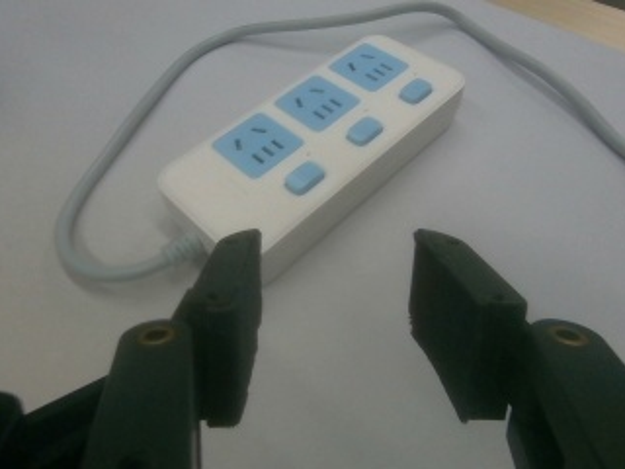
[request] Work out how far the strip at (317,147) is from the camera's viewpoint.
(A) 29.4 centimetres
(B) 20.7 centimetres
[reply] (B) 20.7 centimetres
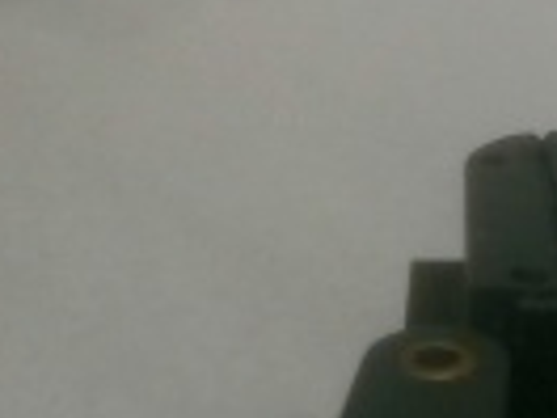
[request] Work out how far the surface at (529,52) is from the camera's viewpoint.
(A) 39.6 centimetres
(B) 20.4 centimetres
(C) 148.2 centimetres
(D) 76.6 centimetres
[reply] (B) 20.4 centimetres
